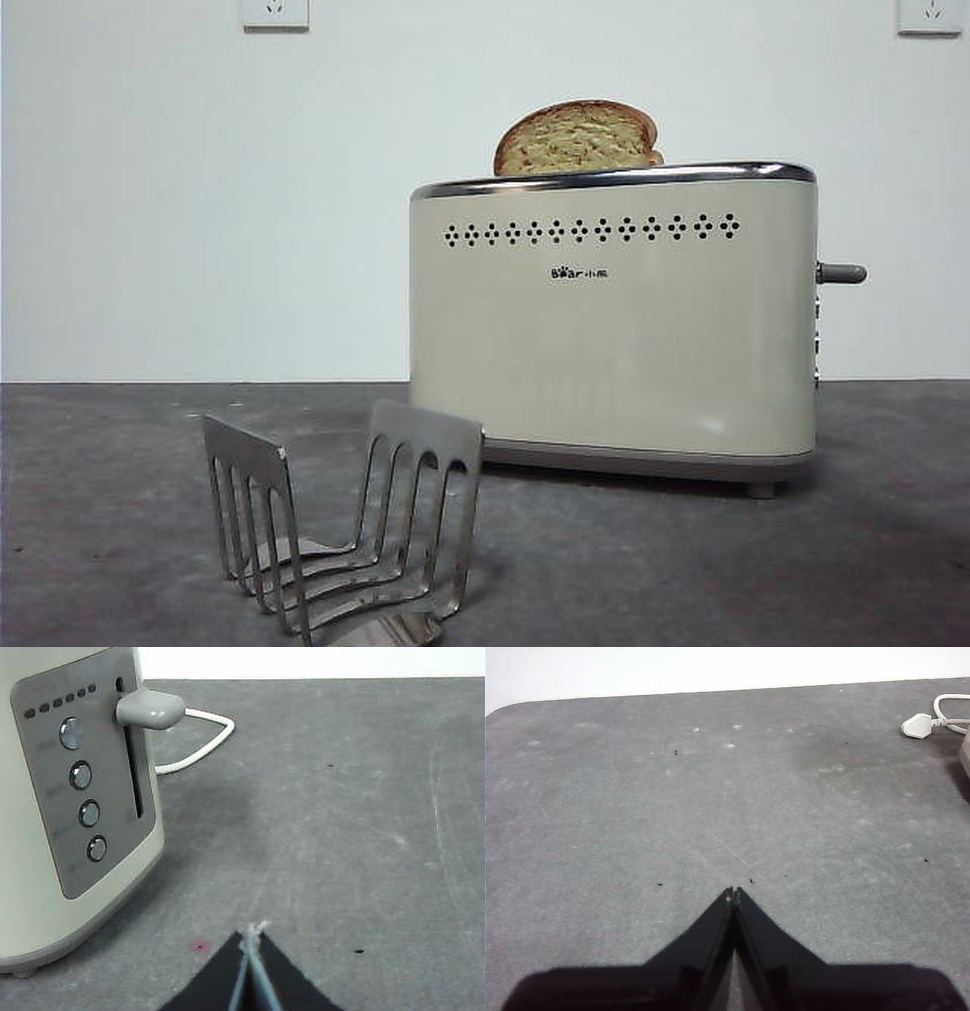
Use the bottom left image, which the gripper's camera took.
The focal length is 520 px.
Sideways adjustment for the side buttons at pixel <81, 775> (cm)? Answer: Left: 8.3 centimeters
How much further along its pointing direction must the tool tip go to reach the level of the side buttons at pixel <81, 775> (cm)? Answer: 12.5 centimeters
